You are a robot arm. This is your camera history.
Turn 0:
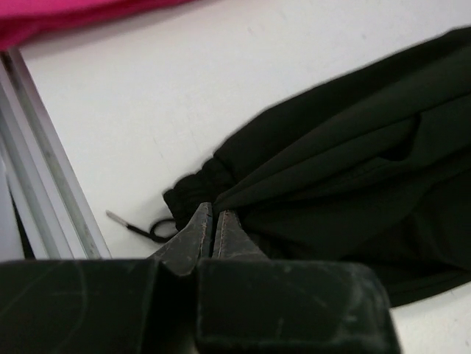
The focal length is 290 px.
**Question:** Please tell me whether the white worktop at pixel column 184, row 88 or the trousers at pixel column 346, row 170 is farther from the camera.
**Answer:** white worktop

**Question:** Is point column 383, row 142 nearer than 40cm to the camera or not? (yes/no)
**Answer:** yes

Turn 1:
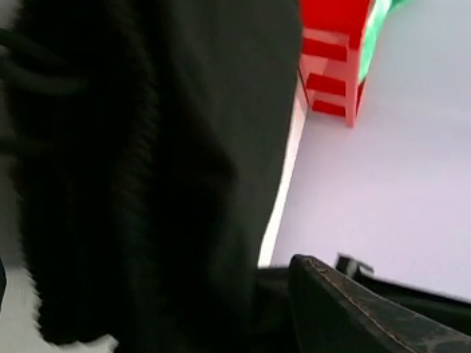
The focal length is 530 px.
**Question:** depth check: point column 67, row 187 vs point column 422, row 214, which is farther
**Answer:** point column 422, row 214

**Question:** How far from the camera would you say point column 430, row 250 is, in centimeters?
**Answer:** 91.8

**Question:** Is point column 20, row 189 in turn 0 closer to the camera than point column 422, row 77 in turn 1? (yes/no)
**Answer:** yes

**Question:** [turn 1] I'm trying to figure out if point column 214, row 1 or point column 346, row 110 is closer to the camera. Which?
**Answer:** point column 214, row 1

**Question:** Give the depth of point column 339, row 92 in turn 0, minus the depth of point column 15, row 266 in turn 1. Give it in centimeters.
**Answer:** 4.8

